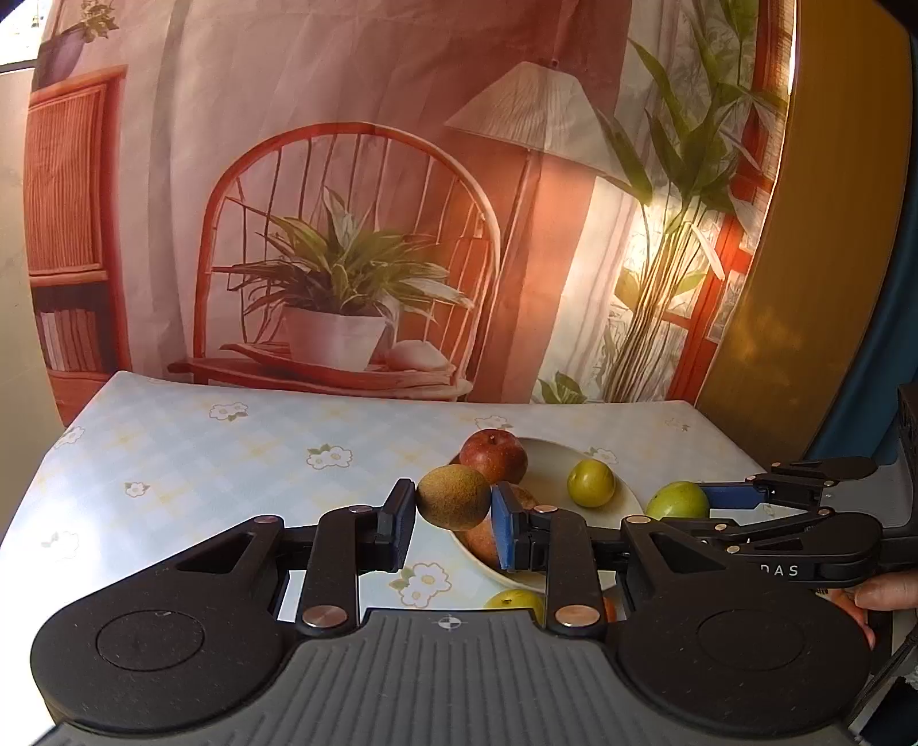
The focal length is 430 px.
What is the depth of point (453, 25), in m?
0.388
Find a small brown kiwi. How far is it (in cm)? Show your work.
Position in the image: (454, 496)
Edges: (450, 529), (456, 464)
Size in the image = √((456 − 450)² + (529 − 464)²) = 65 px
True size ≈ 2.3 cm
Distance from the camera = focal length × true size / size in the image = 430 × 2.3 / 65 = 15.2 cm
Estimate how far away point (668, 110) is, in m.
0.490
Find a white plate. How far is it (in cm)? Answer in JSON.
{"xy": [552, 462], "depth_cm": 44.3}
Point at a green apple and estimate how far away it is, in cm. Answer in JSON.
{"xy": [514, 597], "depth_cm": 26.0}
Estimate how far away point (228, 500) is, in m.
0.329
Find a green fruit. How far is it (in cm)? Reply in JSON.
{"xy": [591, 480], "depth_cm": 38.5}
